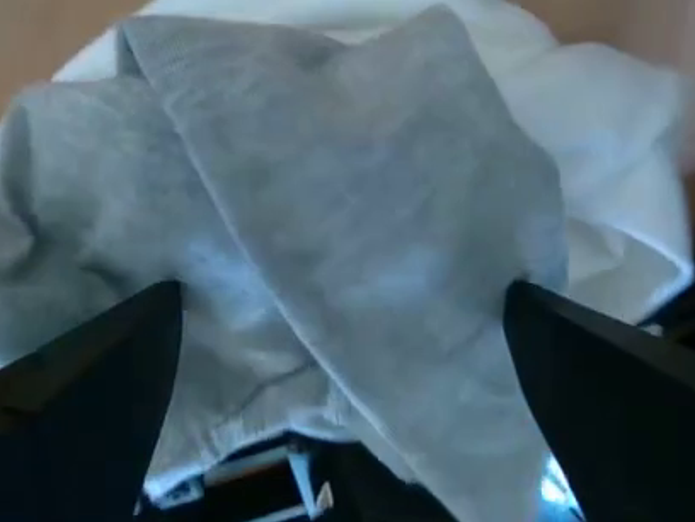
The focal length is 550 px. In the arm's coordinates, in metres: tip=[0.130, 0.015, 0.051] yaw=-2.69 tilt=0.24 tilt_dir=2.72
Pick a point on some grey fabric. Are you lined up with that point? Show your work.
Grey fabric: pixel (261, 256)
Where the gripper would land: (346, 315)
Gap right in the picture ~ -0.017 m
Gap up in the picture ~ 0.018 m
Picture right, in the arm's axes = (cos(yaw), sin(yaw)) = (cos(-2.69), sin(-2.69)) = (-0.900, -0.436)
Picture up, in the arm's axes = (-sin(yaw), cos(yaw)) = (0.436, -0.900)
Move = gap right * picture right + gap up * picture up = -0.017 * (-0.900, -0.436) + 0.018 * (0.436, -0.900) = (0.023, -0.009) m
New position = tip + move = (0.130, 0.015) + (0.023, -0.009) = (0.153, 0.006) m
Distance to move = sqrt(0.023**2 + (-0.009)**2) = 0.025 m
Lined up (within 0.02 m)? 0.025 >= 0.02, so no
